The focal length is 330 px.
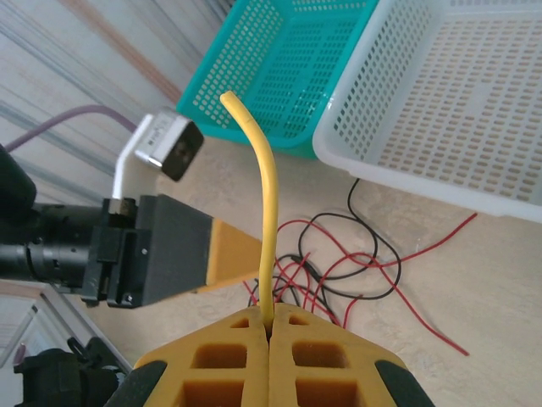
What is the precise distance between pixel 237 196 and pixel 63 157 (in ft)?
1.232

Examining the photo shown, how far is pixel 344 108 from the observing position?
41.2 cm

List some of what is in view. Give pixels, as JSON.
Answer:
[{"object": "pale yellow cable", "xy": [268, 204]}]

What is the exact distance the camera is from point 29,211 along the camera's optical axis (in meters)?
0.208

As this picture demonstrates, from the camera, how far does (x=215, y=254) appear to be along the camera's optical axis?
0.178 metres

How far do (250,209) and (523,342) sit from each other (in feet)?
1.201

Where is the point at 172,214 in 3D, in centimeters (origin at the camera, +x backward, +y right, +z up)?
(-18.3, -5.3, -0.7)

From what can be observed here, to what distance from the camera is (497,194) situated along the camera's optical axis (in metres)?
0.364

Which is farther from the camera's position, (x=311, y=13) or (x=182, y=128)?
(x=311, y=13)

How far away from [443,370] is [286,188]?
0.982 ft

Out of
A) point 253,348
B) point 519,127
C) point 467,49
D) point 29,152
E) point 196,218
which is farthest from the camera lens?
point 29,152

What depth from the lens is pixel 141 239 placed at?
187 millimetres

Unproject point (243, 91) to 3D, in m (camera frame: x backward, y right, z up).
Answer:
(-0.619, -0.047, 0.203)

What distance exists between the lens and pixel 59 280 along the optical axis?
0.218 metres

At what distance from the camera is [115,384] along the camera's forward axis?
0.486 metres

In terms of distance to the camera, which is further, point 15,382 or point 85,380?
point 85,380

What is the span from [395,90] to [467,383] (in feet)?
1.197

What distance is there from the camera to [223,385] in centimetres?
6.0
